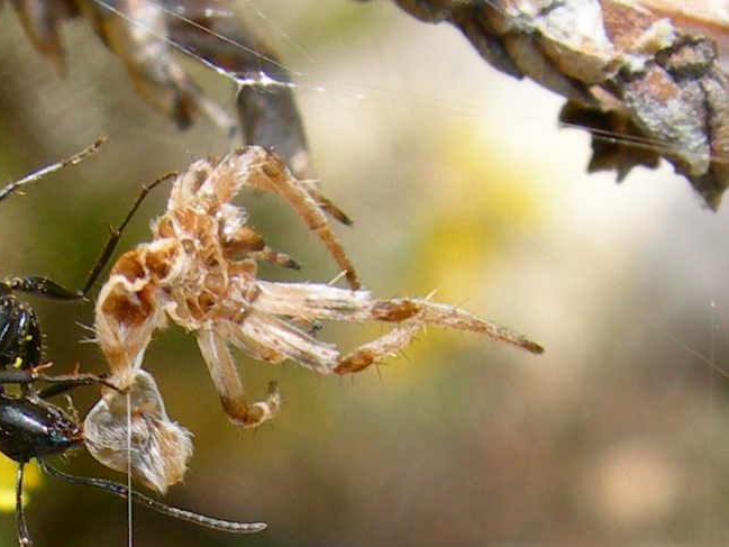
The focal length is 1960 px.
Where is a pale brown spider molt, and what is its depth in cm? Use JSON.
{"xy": [234, 308], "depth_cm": 4.8}
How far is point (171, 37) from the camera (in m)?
0.04
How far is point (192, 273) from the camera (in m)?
0.05
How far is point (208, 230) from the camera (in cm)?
4.7
